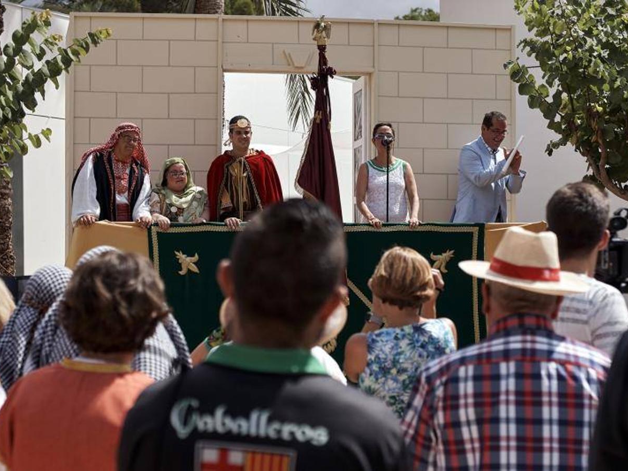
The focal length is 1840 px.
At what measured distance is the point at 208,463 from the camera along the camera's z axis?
11.1ft

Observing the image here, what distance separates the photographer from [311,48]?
58.4 ft

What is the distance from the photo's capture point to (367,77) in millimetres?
18262

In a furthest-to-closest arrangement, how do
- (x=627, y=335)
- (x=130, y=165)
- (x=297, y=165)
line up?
(x=297, y=165) > (x=130, y=165) > (x=627, y=335)

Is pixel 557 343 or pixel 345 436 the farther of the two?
pixel 557 343

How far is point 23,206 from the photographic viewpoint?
23379 millimetres

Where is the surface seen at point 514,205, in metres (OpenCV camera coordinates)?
(2.02, -0.30, 18.49)

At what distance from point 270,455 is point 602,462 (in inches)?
24.5

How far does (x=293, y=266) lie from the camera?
11.0 feet

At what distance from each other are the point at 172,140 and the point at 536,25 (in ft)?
12.0

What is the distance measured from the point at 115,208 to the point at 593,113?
525cm

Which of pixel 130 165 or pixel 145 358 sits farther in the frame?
pixel 130 165

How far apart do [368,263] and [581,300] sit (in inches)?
272

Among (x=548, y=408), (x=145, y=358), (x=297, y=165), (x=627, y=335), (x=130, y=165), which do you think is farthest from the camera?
(x=297, y=165)

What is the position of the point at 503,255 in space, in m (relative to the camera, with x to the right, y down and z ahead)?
(0.50, 0.05, 4.83)

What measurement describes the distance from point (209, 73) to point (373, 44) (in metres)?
1.67

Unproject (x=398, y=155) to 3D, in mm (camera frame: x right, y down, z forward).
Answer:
(822, -776, 17875)

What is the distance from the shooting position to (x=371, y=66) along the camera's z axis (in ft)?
59.2

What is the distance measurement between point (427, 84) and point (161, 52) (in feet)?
8.65

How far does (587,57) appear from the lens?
52.7 ft

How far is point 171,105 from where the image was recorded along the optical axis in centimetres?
1759

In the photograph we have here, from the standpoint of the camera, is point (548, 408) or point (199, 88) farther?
point (199, 88)

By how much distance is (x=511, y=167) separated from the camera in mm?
14782
